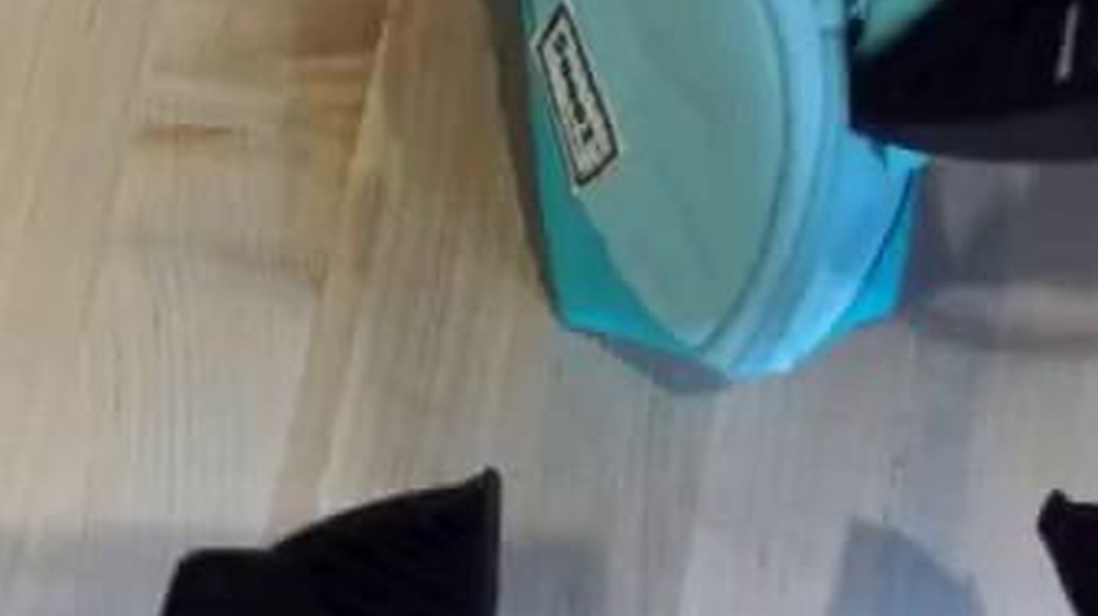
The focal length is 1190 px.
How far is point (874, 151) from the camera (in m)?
0.208
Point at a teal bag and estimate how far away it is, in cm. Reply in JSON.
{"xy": [724, 206], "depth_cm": 21.1}
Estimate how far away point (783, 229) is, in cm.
20.4
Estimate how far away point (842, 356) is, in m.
0.282
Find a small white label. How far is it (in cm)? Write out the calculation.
Position in the image: (578, 109)
Edge pixels: (550, 19), (601, 173)
Apparent size = √((601 − 550)² + (173 − 19)²) = 162 px
True size ≈ 3.4 cm
Distance = focal length × true size ÷ apparent size = 1190 × 3.4 ÷ 162 = 25.0 cm
